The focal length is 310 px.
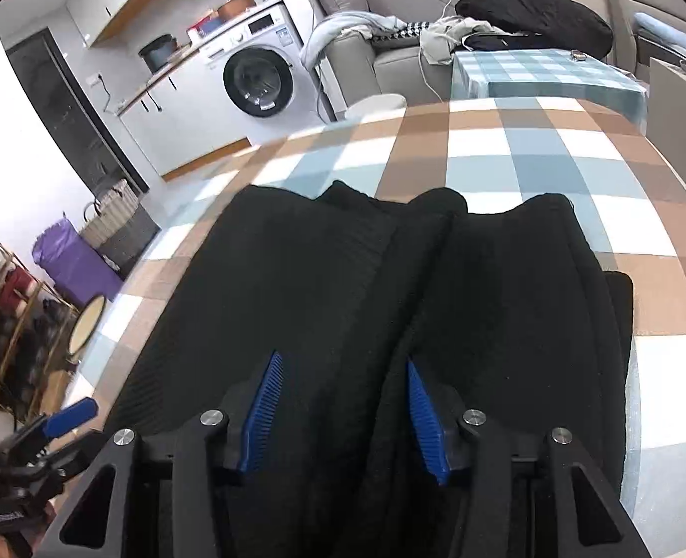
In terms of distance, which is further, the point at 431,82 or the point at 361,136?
the point at 431,82

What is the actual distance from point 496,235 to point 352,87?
5.144ft

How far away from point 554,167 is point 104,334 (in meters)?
0.543

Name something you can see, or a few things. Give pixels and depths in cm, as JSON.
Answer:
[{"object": "smaller blue-checked table", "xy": [542, 73], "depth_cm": 63.8}]

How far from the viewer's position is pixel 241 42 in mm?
1441

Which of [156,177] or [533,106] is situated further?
[156,177]

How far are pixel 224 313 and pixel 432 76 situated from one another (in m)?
1.508

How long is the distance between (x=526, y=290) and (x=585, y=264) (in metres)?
0.047

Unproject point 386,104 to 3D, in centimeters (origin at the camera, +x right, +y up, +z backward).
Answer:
(20.2, 80.5, -124.6)

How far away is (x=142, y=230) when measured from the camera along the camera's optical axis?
1.352 meters

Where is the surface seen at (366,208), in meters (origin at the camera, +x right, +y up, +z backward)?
(0.019, 0.057, -0.244)

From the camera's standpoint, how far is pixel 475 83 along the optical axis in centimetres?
70.0

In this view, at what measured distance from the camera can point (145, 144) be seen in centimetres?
240.1

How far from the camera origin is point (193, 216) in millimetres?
407

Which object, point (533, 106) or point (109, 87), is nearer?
point (533, 106)

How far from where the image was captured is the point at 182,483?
47mm

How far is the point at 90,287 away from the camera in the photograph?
1.173 metres

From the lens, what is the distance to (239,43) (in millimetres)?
1448
